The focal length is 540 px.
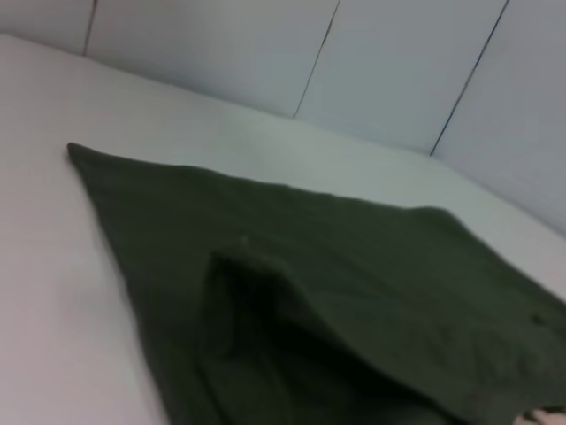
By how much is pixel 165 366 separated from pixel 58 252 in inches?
4.59

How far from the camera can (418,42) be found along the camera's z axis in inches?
41.99

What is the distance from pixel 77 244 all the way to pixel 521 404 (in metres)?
0.32

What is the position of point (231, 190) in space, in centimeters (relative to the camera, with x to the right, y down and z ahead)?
(-4.7, -2.6, 55.2)

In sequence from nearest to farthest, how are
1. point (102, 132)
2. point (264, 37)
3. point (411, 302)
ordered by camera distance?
point (411, 302) < point (102, 132) < point (264, 37)

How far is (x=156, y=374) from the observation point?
0.905 feet

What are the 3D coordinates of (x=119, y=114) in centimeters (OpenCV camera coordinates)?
(-19.1, -12.4, 66.0)

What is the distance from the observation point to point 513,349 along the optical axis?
45.4 cm

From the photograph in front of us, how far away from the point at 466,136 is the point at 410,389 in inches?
36.82

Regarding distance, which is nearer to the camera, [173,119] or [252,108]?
[173,119]

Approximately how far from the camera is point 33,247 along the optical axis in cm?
34.0

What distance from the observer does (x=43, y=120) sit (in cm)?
54.7

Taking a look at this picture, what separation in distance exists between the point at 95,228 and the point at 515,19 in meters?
1.03

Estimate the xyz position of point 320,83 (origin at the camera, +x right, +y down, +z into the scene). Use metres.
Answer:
(0.082, -0.250, 1.016)

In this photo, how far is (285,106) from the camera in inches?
39.61

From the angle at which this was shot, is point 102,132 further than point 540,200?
No

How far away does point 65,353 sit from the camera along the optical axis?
0.27 metres

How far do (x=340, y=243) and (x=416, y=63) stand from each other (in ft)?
2.25

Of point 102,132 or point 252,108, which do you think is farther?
point 252,108

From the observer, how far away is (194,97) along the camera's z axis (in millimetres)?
876

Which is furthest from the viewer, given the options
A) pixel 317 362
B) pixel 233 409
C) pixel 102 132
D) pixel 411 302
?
pixel 102 132

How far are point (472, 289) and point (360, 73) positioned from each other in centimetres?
60.4

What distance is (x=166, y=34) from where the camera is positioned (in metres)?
0.87
